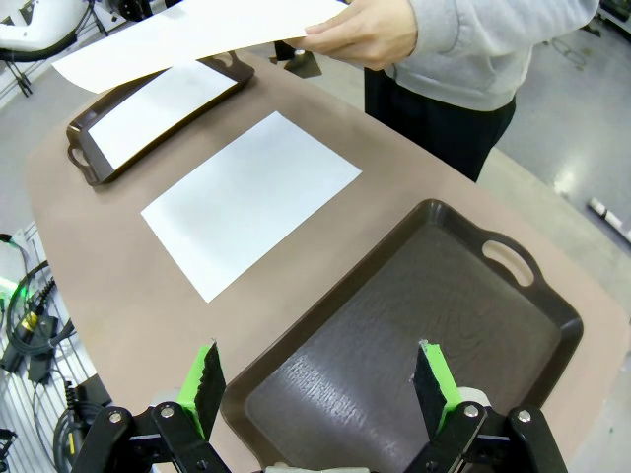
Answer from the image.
[request] How far away does the empty tray seen at (415,325) sit from the point where this was shot (meters)?
[reply] It's about 0.380 meters away.
[request] What's the depth of pixel (280,319) in this frame (meters)?
[reply] The camera is 0.396 meters from pixel (280,319).
[request] Is the dark brown tray seen at (84,162) more distant from the camera than 0.9 meters?
[reply] No
